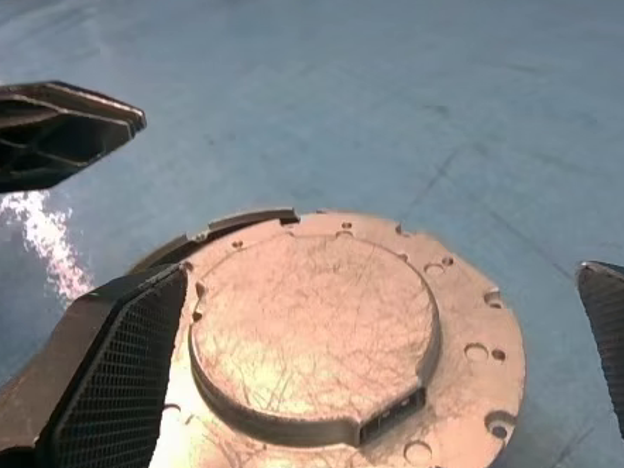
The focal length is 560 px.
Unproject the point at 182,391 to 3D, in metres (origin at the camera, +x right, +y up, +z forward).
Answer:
(-0.029, -0.035, 0.126)

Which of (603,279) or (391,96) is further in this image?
(391,96)

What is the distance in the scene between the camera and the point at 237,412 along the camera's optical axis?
0.377 feet

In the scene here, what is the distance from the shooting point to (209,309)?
0.439ft

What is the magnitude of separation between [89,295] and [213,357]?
47 millimetres

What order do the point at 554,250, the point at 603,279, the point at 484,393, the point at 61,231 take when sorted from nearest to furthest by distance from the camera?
the point at 603,279 < the point at 484,393 < the point at 554,250 < the point at 61,231

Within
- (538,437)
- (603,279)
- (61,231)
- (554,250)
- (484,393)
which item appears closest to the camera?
(603,279)

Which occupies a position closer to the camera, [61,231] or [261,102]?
[61,231]

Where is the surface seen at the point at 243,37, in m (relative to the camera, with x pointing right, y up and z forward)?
(-0.050, 0.147, 0.411)

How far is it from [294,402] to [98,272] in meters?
0.142

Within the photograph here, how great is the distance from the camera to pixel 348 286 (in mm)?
135

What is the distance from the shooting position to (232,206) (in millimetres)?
248

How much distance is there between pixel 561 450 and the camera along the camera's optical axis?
5.69 inches

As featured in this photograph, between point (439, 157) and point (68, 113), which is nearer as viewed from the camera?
point (68, 113)

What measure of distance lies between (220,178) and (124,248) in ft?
0.188

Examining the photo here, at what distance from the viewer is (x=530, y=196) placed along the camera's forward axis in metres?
0.225

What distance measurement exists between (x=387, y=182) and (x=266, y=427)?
153 mm

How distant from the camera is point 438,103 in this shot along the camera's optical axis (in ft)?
0.971

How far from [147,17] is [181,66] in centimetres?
13.3

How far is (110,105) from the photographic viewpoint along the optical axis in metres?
0.169

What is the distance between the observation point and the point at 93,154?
0.559 ft

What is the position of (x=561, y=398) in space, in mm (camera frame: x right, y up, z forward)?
(70, -46, 156)

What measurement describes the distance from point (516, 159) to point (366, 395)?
170 millimetres
